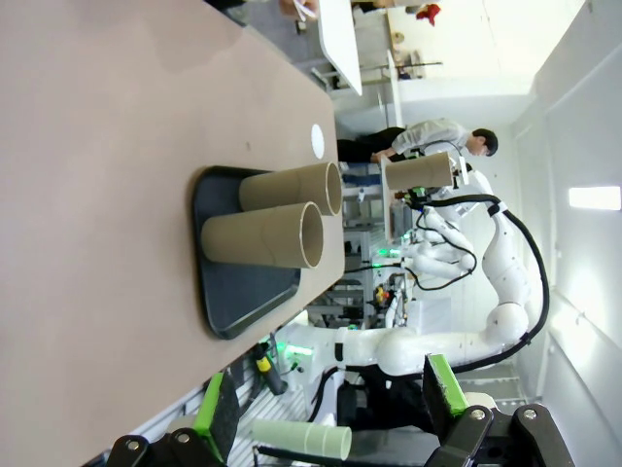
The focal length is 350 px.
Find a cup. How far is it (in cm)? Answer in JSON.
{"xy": [316, 184], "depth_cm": 51.7}
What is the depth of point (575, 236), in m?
2.96
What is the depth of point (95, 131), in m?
0.30
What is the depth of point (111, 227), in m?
0.34
